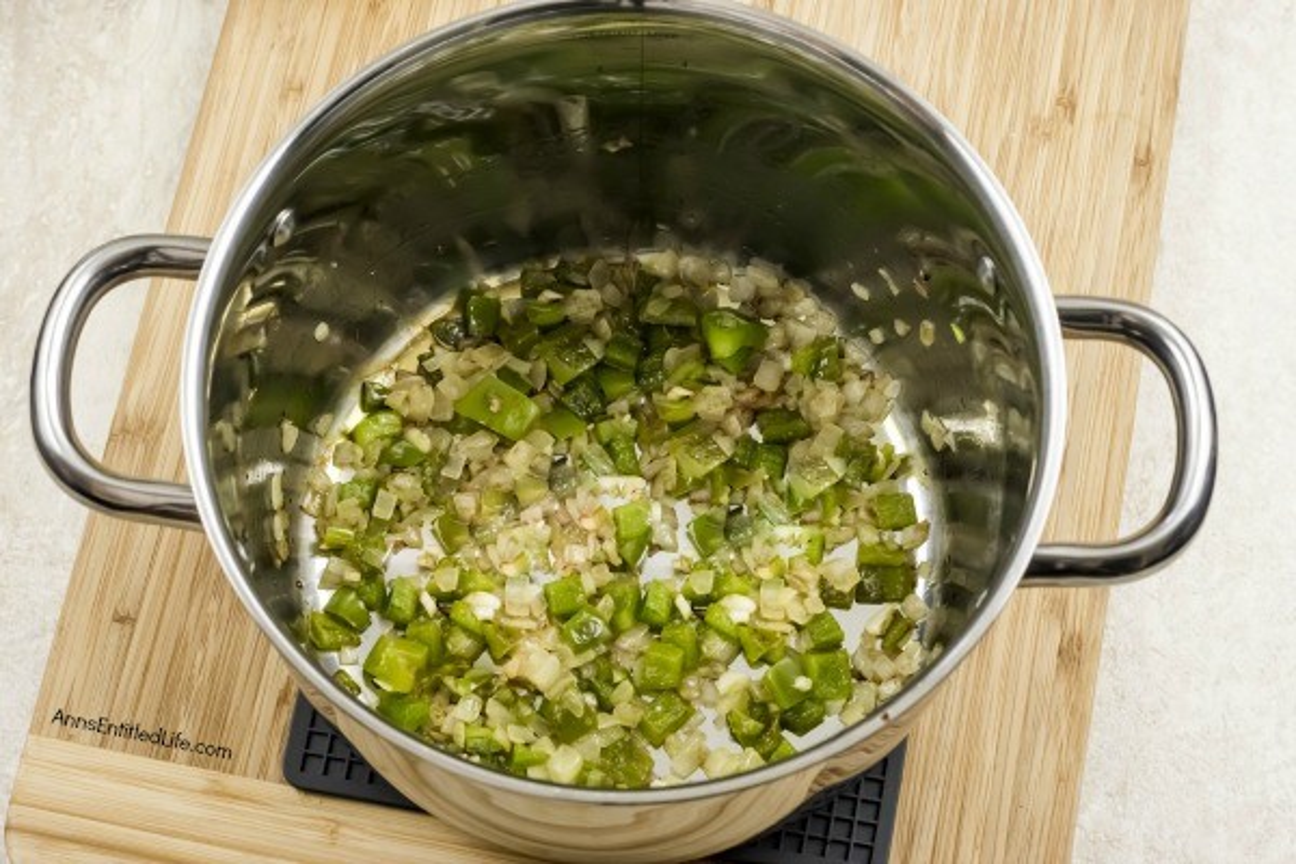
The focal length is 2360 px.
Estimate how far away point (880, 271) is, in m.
0.854
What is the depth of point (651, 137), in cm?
84.1
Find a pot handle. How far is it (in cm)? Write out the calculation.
Pixel: (59, 379)
Edges: (98, 508), (113, 240)
Size in pixels = sqrt((113 - 98)**2 + (508 - 240)**2) = 268 px
Real size ~ 8.0 cm
Distance from the camera = focal length * real size / size in pixels = 2360 * 8.0 / 268 = 70.4 cm
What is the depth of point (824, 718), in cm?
82.3
